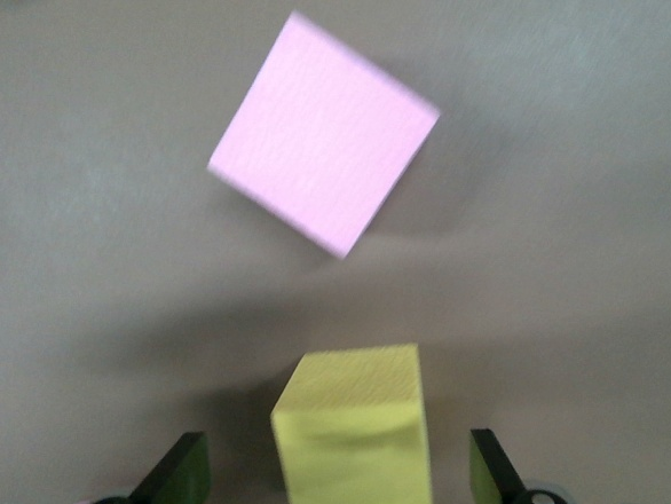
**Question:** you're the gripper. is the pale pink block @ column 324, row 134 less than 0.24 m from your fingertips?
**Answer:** Yes

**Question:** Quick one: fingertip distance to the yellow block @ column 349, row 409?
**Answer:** 1.1 cm

